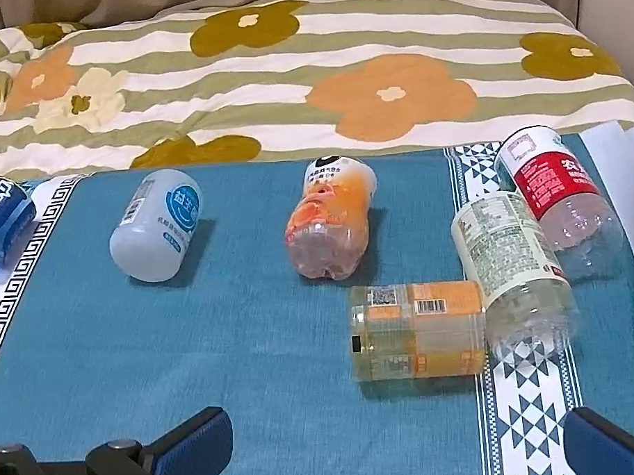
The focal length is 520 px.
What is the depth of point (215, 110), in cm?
84.4
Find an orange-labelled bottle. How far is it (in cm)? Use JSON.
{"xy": [421, 332], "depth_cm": 28.8}
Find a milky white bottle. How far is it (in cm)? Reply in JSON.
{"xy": [157, 235], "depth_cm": 34.4}
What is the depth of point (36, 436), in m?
0.297
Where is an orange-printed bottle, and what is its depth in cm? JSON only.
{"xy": [331, 224], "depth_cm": 33.8}
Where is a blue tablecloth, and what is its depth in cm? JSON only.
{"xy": [275, 419], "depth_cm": 31.1}
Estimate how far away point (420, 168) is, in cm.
45.3
